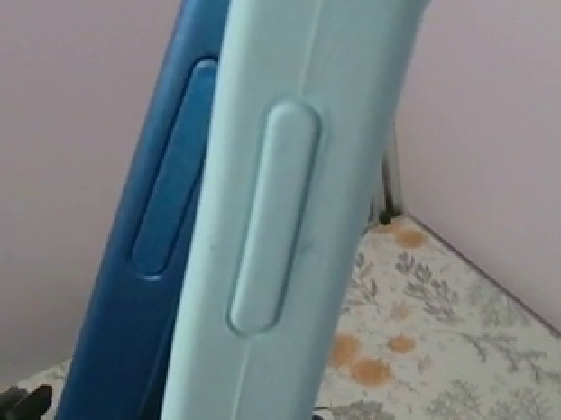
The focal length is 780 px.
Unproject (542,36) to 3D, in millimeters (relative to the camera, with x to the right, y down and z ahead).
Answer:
(173, -115, 523)

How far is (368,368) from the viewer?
2.051 ft

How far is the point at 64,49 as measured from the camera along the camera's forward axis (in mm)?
620

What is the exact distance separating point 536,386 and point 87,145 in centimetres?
41.1

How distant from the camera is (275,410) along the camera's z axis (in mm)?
57

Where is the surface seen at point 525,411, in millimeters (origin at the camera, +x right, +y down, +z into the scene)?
(174, 144, 567)

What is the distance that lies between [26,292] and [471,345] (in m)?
0.395

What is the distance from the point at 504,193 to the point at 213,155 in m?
0.614

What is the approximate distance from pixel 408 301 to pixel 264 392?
640mm

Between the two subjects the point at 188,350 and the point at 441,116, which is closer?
the point at 188,350

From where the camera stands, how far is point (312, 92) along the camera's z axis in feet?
0.152

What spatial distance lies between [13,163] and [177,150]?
0.632 meters

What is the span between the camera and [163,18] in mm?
645

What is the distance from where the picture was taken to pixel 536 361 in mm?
606

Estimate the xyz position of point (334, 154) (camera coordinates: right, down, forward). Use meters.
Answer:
(0.003, -0.003, 0.048)

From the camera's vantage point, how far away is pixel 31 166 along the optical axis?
0.654 meters

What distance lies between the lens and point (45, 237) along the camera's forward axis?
0.690 meters

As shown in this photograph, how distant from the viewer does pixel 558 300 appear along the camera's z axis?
24.40 inches

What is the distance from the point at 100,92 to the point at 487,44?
12.43 inches

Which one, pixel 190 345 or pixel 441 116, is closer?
pixel 190 345

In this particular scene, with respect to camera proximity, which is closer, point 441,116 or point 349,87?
point 349,87
